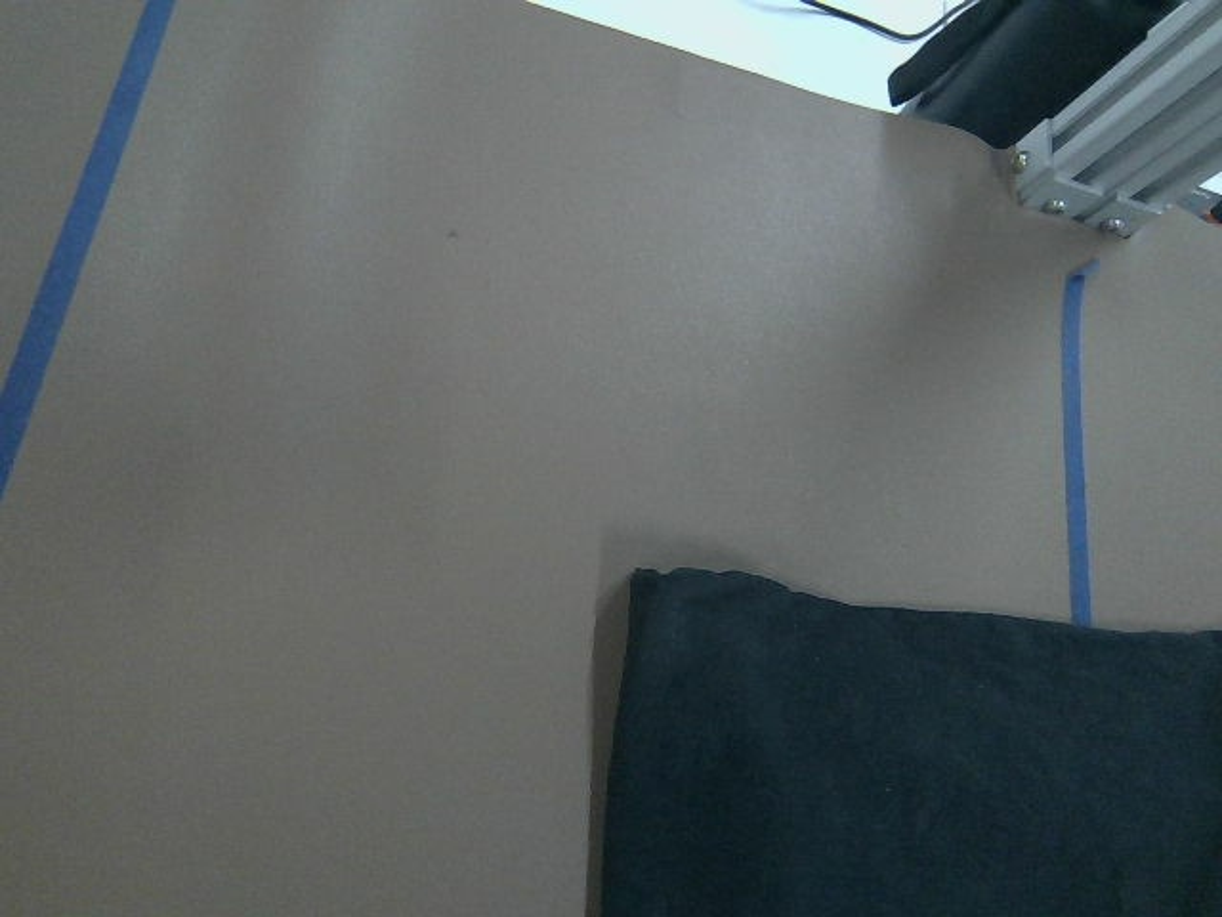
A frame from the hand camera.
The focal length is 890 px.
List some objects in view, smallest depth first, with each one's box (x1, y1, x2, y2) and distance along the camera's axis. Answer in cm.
blue tape strip: [0, 0, 176, 497], 28.1 cm
black fabric: [603, 569, 1222, 917], 30.3 cm
black fabric: [888, 0, 1178, 147], 40.9 cm
blue tape strip: [1062, 260, 1098, 627], 41.4 cm

